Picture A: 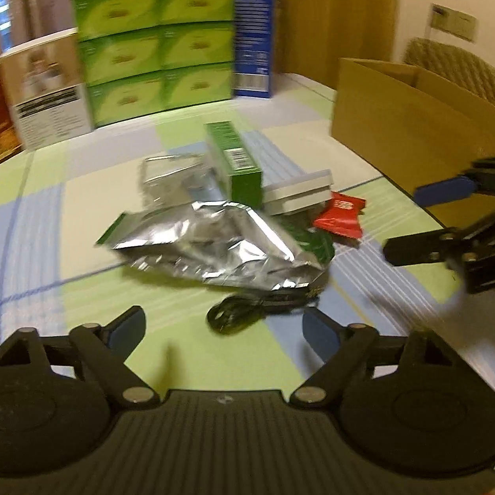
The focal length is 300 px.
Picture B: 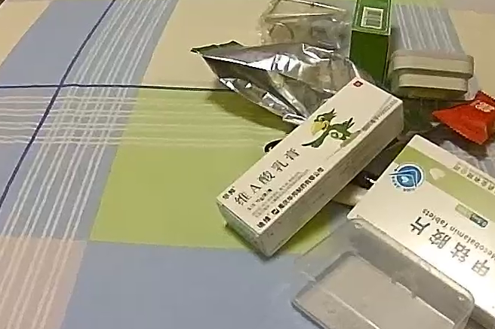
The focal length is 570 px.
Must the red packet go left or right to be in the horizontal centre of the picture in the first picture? left
